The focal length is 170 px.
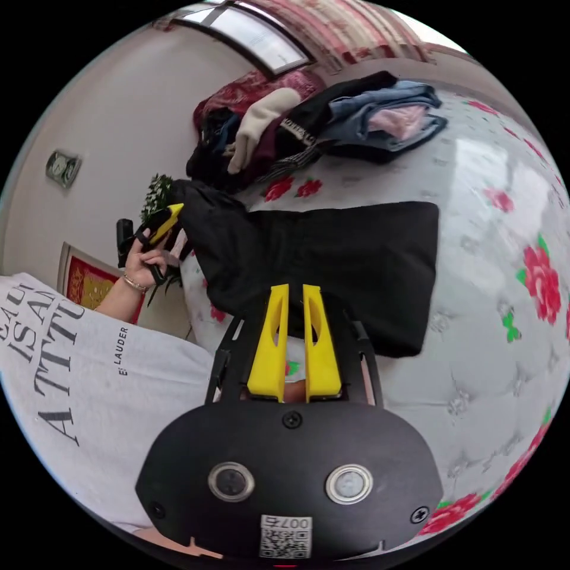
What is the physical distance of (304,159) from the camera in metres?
0.47

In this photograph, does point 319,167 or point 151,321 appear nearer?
point 319,167

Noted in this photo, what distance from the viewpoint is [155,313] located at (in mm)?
1555

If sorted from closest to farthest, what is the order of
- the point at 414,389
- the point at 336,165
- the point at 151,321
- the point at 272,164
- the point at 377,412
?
the point at 377,412, the point at 414,389, the point at 336,165, the point at 272,164, the point at 151,321

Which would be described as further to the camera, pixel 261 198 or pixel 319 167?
pixel 261 198

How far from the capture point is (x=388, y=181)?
286 mm

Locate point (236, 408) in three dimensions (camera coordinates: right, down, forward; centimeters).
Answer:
(-1.7, 4.0, 4.7)

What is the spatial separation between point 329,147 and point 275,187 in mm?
240

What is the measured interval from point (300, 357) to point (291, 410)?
0.22 meters

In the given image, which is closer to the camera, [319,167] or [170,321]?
[319,167]

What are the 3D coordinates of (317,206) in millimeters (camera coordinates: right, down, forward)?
(79, -208, 383)

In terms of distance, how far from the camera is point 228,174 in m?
0.64

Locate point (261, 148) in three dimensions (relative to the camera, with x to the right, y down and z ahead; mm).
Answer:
(-82, -479, 441)

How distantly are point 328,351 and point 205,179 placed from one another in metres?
0.94

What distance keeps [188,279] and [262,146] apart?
2.053 feet

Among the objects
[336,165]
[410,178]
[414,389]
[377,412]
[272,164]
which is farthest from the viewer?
[272,164]

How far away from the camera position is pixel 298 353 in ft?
0.83

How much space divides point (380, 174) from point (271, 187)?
15.92 inches

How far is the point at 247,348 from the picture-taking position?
75 millimetres

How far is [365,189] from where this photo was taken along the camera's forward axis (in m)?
0.32

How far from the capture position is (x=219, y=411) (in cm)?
4.6

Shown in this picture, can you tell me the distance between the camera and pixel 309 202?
0.41 meters

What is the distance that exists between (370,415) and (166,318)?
6.970 feet
